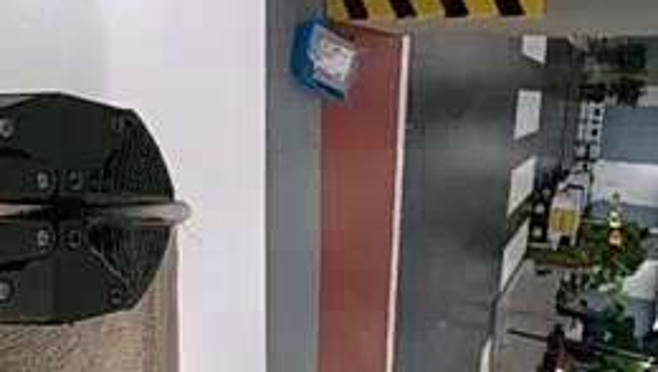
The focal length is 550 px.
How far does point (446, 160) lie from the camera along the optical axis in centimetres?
390.1

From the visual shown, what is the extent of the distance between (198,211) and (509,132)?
6036 mm

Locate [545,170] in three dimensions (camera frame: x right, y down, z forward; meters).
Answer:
(3.713, -0.260, 9.227)

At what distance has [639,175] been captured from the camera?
13.495 metres

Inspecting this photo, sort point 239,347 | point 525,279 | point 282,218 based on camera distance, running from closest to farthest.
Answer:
point 239,347 < point 282,218 < point 525,279

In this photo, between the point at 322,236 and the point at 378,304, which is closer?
the point at 322,236

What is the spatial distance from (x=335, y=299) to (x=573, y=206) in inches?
265.17

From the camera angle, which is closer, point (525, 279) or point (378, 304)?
point (378, 304)

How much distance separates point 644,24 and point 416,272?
2036mm

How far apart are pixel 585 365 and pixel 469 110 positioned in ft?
35.552

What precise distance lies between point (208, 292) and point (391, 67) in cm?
248.9

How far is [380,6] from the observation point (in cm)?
203.2

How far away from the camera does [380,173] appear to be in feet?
9.256

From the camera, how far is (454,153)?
4.064 metres

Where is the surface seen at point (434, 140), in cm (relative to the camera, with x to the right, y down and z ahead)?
(69.6, -29.9, 360.1)

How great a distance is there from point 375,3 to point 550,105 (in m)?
7.650

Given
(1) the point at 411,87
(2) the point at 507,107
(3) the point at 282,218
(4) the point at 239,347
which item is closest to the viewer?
(4) the point at 239,347

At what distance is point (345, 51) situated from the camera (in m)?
2.003

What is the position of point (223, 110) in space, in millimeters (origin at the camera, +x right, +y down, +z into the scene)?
(-78, -57, 419)

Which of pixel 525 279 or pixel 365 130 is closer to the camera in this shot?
pixel 365 130

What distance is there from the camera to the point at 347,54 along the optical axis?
200.8 cm

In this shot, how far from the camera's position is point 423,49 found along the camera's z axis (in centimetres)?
319.9

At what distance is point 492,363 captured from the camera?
6.463 meters
